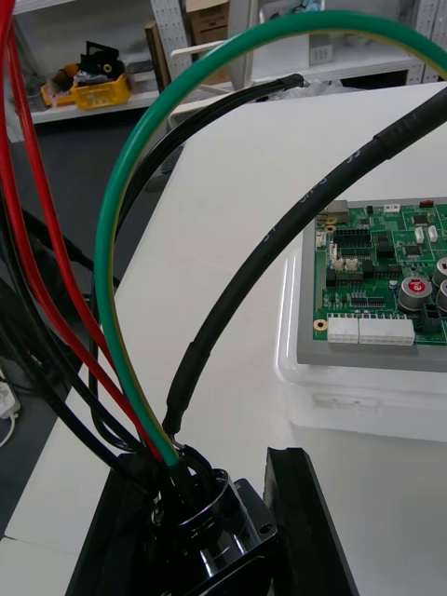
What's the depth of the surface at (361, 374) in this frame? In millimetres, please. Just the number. 252
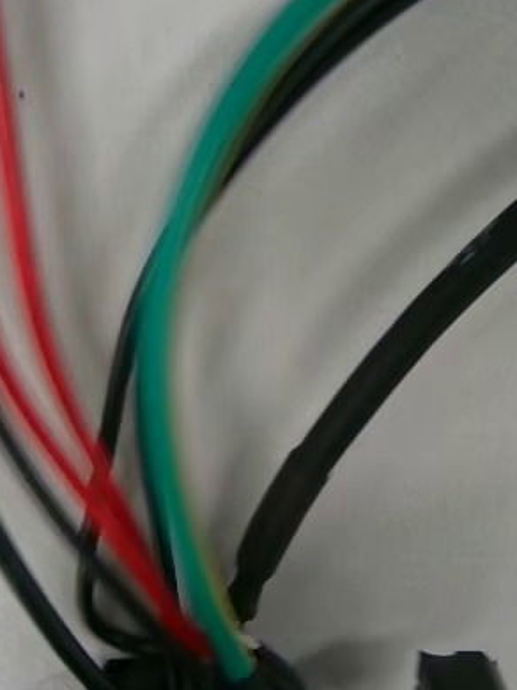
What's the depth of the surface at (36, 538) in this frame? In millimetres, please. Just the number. 88
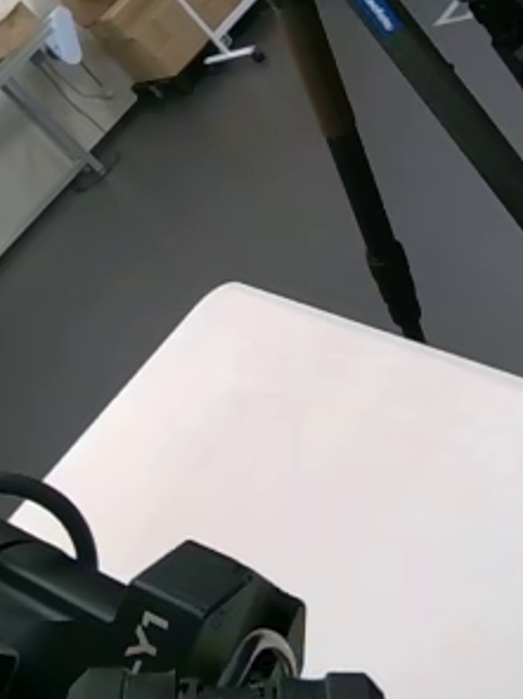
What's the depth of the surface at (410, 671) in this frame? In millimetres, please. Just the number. 584
